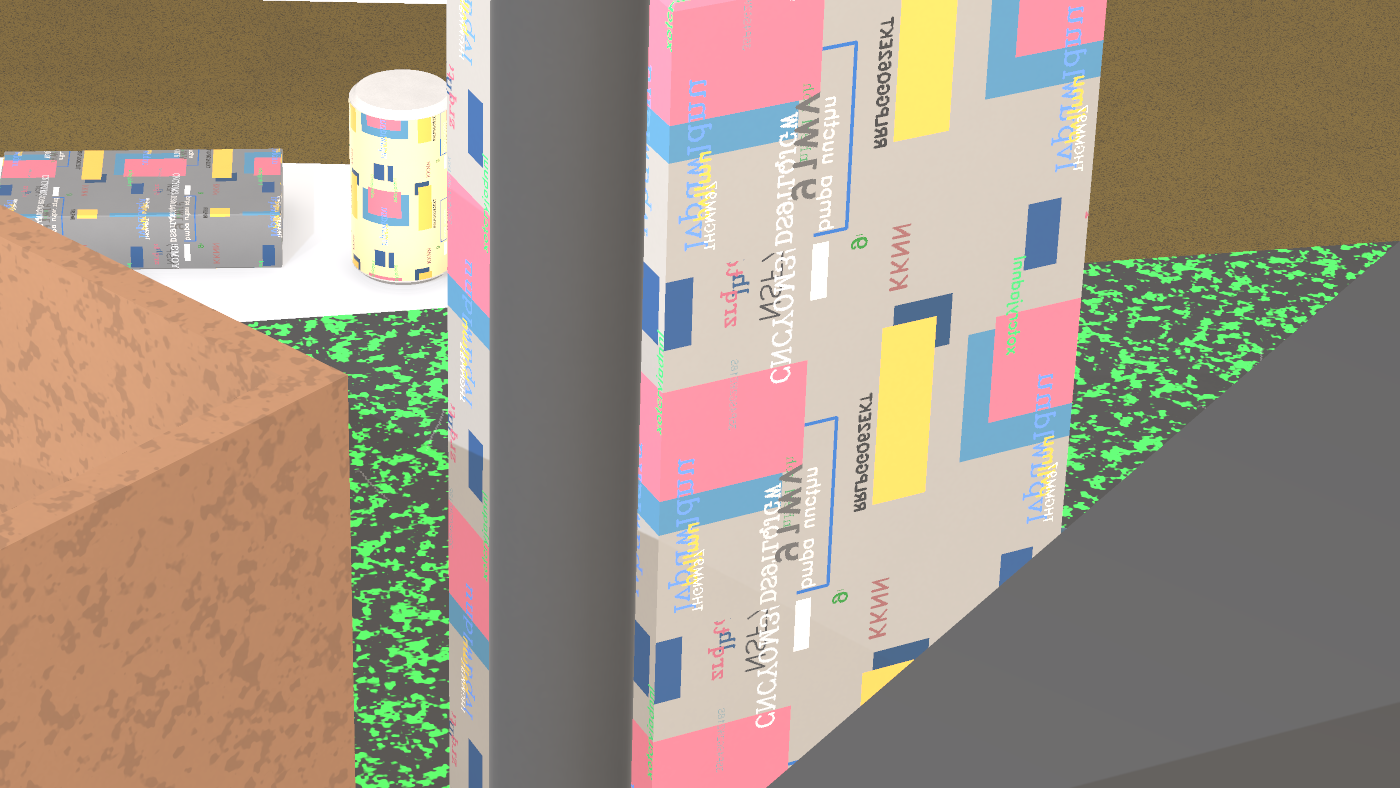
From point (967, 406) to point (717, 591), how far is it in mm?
45

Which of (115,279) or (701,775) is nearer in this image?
(115,279)

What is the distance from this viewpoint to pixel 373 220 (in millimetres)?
2488

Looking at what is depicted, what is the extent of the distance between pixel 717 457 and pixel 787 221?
3.6 centimetres

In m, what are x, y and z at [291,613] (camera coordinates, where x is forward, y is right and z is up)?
(0.496, -0.051, -0.027)

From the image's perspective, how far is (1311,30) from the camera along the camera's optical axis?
2913mm

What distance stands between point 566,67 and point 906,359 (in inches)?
10.92

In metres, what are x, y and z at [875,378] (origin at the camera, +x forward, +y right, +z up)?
(0.562, 0.025, 0.002)

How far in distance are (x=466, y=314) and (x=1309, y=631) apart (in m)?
0.243

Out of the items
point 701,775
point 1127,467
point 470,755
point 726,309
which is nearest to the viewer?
point 726,309

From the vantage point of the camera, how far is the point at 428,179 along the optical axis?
2.475m

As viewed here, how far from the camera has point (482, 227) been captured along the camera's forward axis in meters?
0.593

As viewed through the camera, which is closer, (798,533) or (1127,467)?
(798,533)

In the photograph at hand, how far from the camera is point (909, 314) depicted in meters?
0.559

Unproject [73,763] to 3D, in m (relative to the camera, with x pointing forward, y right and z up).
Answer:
(0.475, -0.074, -0.044)

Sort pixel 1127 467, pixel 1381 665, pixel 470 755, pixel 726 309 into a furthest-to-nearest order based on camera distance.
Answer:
pixel 1127 467
pixel 470 755
pixel 726 309
pixel 1381 665

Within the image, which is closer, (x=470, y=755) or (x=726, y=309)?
(x=726, y=309)

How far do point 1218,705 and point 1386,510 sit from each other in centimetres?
4.1

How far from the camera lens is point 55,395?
0.522m

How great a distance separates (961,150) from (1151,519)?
15.5 centimetres

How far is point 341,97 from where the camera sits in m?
2.772

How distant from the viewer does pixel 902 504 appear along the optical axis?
0.575 meters

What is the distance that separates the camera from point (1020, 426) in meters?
0.579
